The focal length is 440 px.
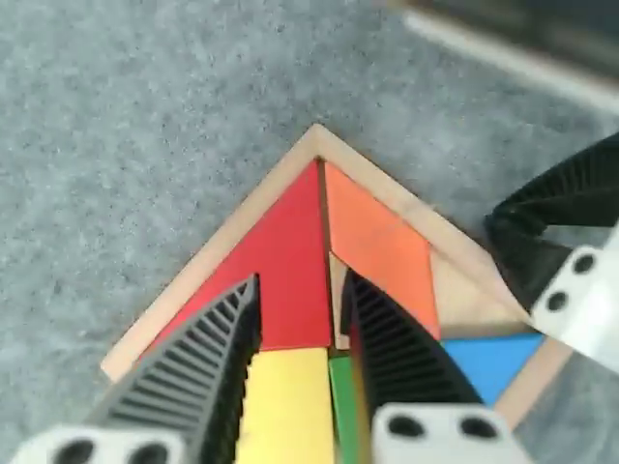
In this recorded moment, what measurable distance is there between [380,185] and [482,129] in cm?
4.8

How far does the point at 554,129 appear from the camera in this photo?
170mm

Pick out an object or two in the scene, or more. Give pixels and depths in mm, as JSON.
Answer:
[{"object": "wooden tray", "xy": [194, 268], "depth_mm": 167}, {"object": "red triangle", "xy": [285, 237], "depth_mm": 163}]

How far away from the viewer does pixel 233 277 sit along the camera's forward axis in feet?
0.53

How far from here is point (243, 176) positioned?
0.18 m

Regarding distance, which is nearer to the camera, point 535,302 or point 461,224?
point 535,302

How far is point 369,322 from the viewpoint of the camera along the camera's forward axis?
0.11 m

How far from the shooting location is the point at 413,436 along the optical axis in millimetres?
74

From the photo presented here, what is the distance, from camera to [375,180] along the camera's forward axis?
0.542 feet

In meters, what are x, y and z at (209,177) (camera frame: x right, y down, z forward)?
(-0.041, -0.022, 0.180)

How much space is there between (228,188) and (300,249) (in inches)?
1.64

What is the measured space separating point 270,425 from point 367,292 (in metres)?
0.07

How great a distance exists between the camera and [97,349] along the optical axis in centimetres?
17.0

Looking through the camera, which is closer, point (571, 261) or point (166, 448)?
point (166, 448)

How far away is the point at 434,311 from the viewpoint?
15.5 centimetres

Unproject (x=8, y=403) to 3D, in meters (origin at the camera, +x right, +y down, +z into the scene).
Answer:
(-0.117, 0.067, 0.169)

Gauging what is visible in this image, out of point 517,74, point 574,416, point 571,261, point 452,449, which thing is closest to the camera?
point 452,449
